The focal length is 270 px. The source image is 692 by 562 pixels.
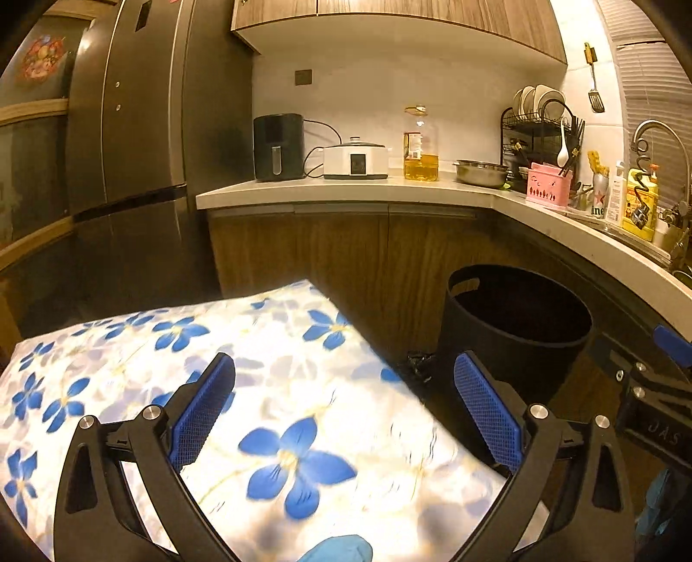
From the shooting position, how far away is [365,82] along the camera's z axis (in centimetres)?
105.4

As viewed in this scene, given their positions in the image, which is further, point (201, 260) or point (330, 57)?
point (330, 57)

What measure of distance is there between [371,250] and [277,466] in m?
0.734

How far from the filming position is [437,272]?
875mm

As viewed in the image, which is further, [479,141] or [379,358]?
[479,141]

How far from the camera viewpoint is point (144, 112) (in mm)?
532

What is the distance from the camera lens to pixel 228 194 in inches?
30.55

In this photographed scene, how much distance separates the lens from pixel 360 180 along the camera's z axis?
0.964 m

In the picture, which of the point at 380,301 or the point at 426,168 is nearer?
the point at 380,301

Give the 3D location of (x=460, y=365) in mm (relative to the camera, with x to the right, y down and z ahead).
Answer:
(51, 36, 105)

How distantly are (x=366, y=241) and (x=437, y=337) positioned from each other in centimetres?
48.6

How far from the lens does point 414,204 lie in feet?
2.576

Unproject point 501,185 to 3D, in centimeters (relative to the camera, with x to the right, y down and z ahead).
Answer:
(73.3, -45.5, 102.9)

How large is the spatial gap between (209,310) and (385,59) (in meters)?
1.379

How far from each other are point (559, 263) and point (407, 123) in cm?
86.5

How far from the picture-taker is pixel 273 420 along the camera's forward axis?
22.9 cm

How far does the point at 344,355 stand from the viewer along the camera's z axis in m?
0.339
